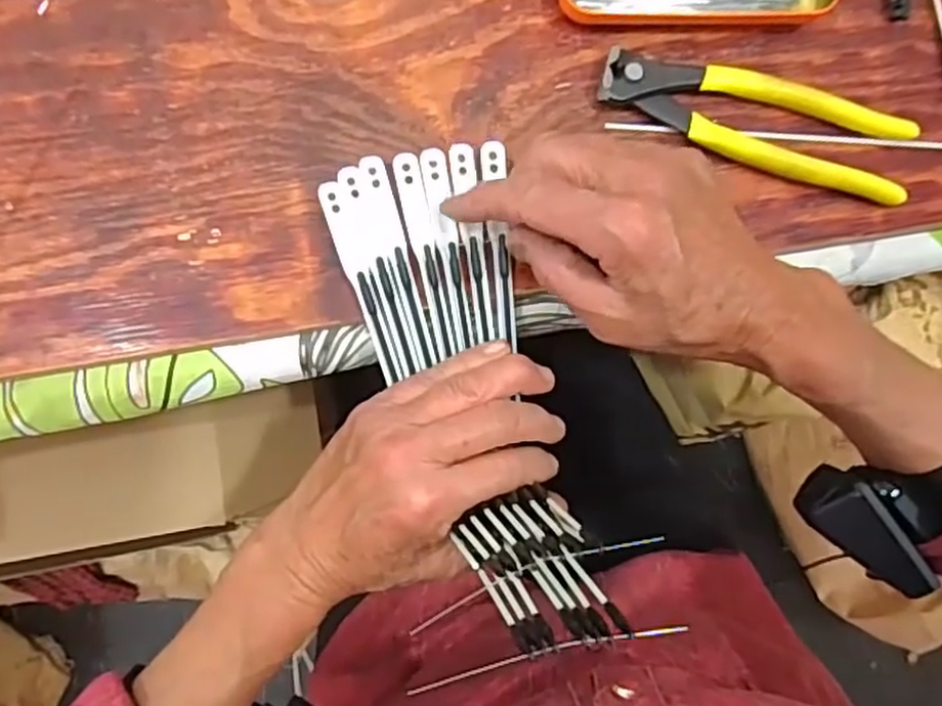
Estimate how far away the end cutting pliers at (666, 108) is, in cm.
37.6
